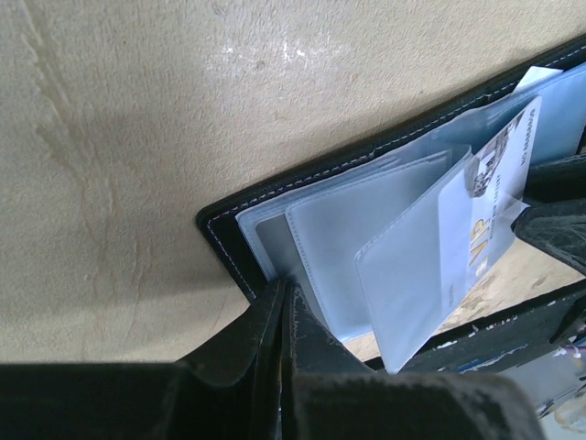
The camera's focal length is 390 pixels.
depth order the spot at (x=338, y=291) vs the spot at (x=77, y=53) - farther: the spot at (x=338, y=291)
depth order the spot at (x=90, y=53) vs the spot at (x=477, y=152) - farther: the spot at (x=477, y=152)
depth order the spot at (x=432, y=181) vs the spot at (x=229, y=405) - farther: the spot at (x=432, y=181)
camera-to-spot at (x=49, y=301) distance: 12 cm
spatial distance the spot at (x=477, y=152) to the spot at (x=49, y=301): 15 cm
range the spot at (x=229, y=405) to the spot at (x=338, y=291): 12 cm
